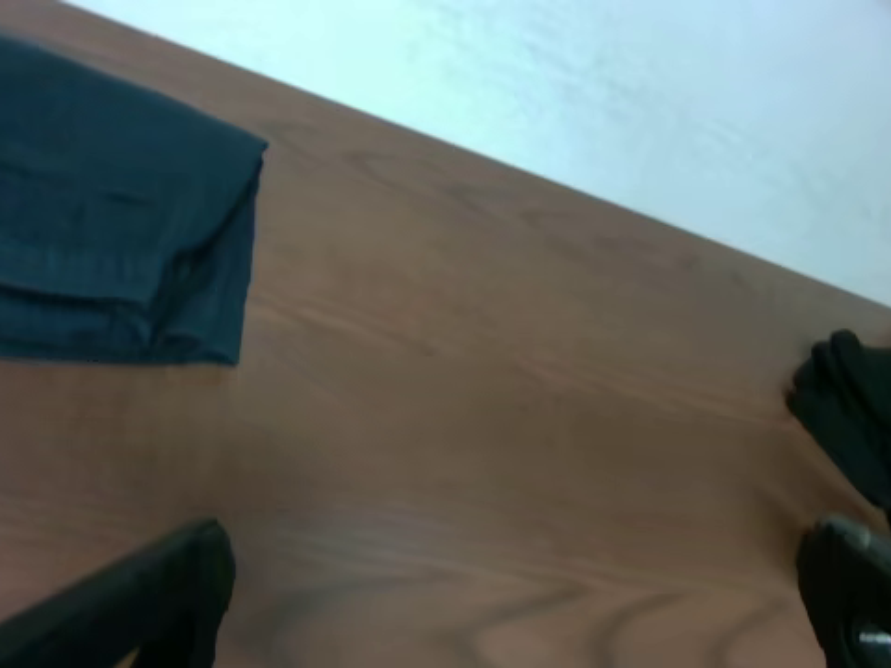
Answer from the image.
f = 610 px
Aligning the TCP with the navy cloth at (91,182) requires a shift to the left.
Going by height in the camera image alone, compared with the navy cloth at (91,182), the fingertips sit lower.
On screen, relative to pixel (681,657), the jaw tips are higher.
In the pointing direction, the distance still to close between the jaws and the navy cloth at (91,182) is 33 centimetres.
